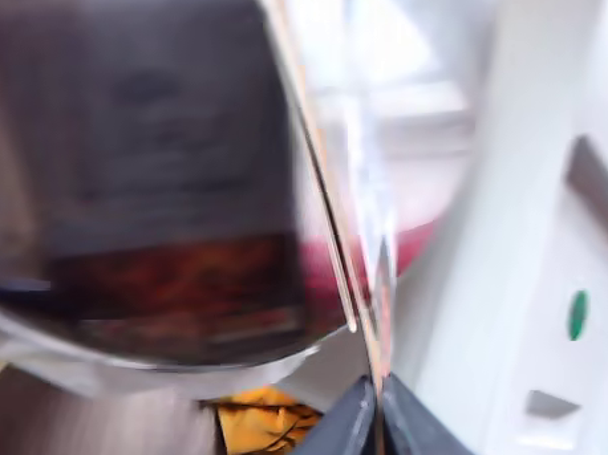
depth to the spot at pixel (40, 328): 15 centimetres
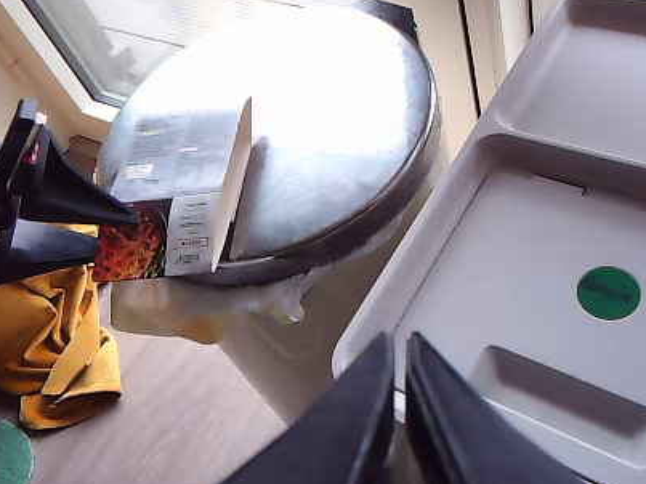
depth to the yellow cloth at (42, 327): 120 centimetres
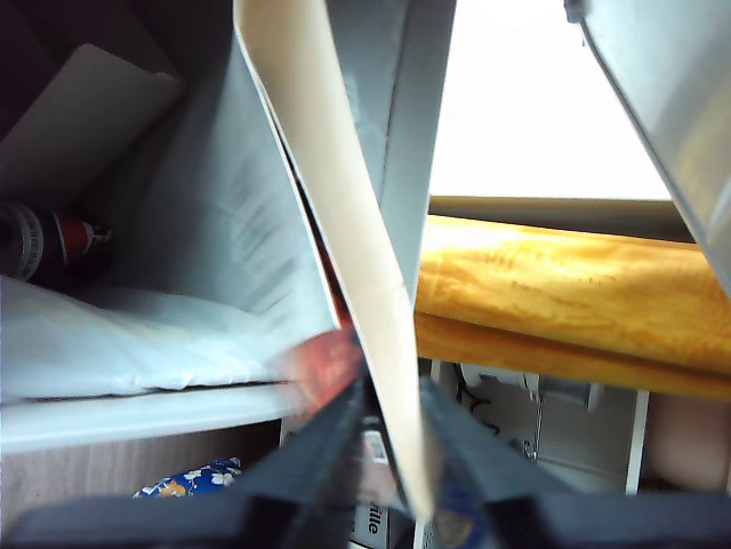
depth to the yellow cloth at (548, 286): 49 centimetres
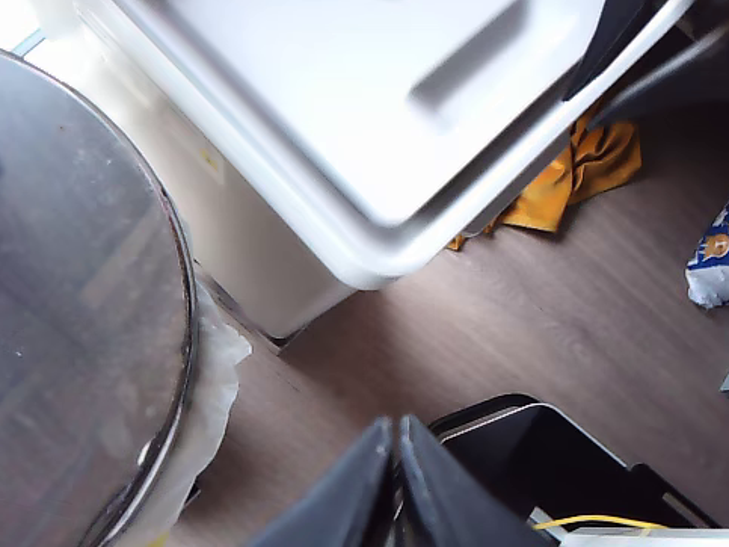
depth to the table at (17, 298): 31 centimetres
